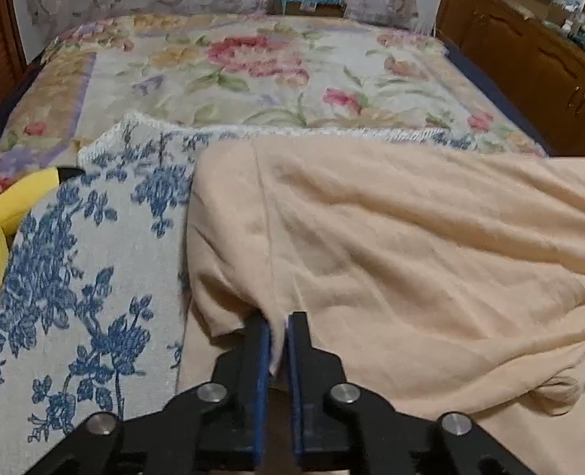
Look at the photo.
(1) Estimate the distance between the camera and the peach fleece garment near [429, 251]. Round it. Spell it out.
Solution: six inches
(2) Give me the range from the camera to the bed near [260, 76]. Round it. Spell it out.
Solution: thirty-two inches
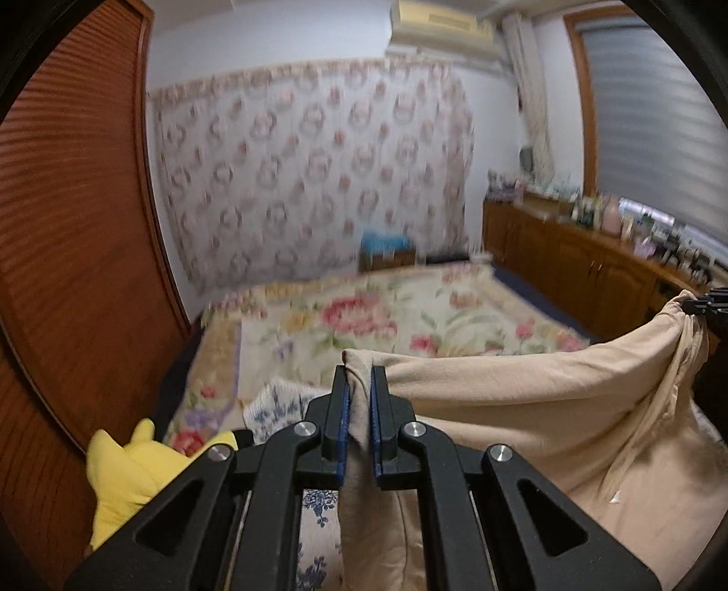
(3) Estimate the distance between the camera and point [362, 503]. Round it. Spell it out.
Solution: four inches
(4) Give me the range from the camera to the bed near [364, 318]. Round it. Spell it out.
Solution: forty inches
